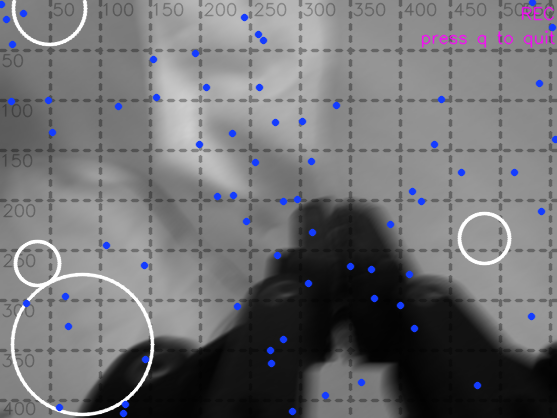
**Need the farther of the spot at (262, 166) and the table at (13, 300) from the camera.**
Farther: the table at (13, 300)

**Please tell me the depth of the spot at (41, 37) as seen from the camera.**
Somewhere near 30.1 cm.

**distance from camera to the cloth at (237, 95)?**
Estimated at 11.4 cm.

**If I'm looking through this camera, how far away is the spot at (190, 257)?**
Roughly 22.4 cm from the viewpoint.

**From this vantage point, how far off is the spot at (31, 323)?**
22.4 cm.

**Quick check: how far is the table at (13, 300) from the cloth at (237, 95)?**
20.4 cm

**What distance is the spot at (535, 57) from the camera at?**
It's about 25.9 cm away.

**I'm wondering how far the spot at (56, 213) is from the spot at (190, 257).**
8.4 cm

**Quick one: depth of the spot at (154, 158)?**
Somewhere near 25.4 cm.

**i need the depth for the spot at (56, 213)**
About 23.0 cm from the camera.

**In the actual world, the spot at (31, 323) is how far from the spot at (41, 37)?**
Approximately 21.7 cm.

